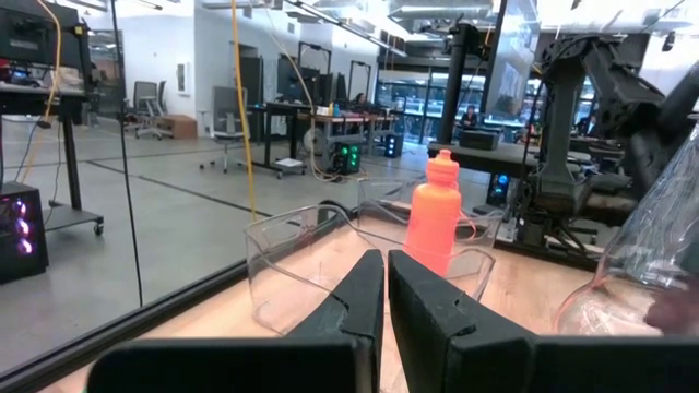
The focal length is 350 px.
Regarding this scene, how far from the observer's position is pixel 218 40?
5.66m

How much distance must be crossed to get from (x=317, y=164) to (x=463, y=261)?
4612 millimetres

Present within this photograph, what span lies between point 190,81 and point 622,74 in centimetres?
614.9

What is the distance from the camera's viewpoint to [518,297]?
52.9 centimetres

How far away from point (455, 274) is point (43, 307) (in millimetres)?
2026

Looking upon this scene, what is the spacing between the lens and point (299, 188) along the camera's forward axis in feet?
13.85

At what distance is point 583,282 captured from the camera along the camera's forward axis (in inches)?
23.53

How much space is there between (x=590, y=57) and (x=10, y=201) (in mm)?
2470

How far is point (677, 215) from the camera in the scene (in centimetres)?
14.7

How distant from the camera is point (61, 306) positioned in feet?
5.58

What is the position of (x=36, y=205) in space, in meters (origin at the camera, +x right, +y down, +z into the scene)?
(-1.706, 0.029, 1.889)

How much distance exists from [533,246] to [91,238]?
2.78m

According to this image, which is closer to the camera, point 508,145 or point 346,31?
point 508,145

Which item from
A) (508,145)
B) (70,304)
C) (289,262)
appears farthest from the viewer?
(70,304)

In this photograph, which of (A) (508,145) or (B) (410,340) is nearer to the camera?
(B) (410,340)

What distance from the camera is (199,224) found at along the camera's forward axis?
2873 mm

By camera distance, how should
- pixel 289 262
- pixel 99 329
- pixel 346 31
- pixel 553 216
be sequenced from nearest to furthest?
pixel 99 329, pixel 289 262, pixel 553 216, pixel 346 31

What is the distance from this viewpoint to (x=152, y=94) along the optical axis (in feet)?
18.69

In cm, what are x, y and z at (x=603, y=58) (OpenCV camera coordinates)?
(38.6, -21.9, 53.8)

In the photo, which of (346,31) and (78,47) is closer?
(78,47)

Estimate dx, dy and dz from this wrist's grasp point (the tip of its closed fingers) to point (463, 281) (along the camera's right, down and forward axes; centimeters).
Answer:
(16.6, 10.9, 45.1)

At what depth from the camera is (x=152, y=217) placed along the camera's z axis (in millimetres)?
2892

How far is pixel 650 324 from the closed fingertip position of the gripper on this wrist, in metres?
0.13

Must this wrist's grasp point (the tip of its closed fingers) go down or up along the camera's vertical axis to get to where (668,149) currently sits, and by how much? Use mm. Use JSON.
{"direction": "up", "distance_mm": 78}

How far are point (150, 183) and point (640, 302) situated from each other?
169.81 inches

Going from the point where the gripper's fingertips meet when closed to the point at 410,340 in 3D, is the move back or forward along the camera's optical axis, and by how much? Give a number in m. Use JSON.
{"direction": "back", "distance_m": 0.025}

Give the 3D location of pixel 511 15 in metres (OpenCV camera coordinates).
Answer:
(0.492, -0.571, 1.084)
